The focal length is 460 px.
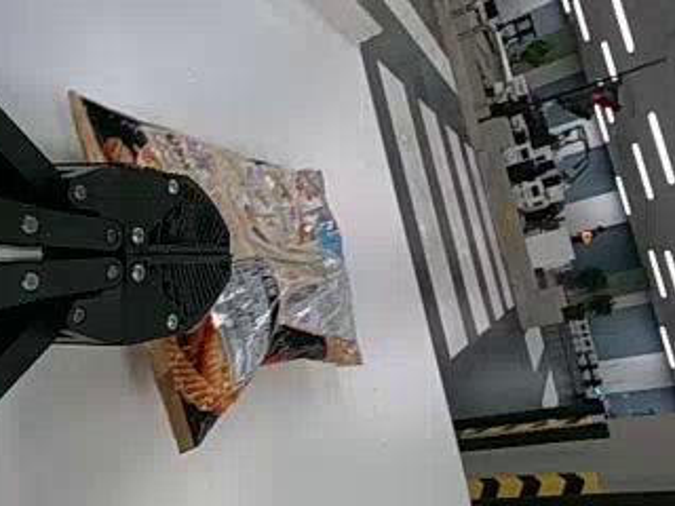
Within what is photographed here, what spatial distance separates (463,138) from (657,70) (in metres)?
3.311

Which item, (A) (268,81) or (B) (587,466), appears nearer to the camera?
(A) (268,81)

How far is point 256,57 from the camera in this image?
43.5cm

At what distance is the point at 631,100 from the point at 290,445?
10.452m

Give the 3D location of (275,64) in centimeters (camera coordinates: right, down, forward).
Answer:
(-6.1, -19.0, 46.3)

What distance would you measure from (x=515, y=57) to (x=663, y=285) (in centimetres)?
812.6

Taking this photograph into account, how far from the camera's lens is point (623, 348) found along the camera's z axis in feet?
44.218

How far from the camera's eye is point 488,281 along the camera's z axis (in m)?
4.973

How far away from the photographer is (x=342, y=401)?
1.334 feet

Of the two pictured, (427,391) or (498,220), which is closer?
(427,391)

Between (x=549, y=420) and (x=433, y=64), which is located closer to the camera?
(x=549, y=420)

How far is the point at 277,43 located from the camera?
0.477 metres

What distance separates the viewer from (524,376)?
17.778ft

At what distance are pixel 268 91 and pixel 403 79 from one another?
12.517ft

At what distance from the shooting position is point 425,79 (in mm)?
4715

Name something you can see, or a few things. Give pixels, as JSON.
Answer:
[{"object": "crinkled bag", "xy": [302, 226]}]

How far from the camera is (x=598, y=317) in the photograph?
45.648ft

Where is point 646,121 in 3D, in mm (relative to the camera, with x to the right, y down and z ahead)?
(5589, -2392, 7818)
